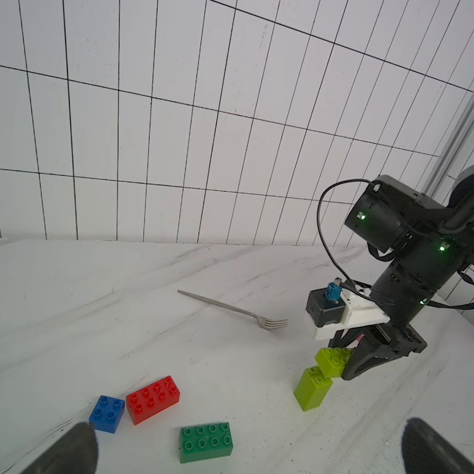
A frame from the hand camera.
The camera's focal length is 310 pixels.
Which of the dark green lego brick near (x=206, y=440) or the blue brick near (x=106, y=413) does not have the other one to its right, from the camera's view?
the dark green lego brick
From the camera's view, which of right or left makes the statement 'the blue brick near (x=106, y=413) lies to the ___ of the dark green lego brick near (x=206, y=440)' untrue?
right
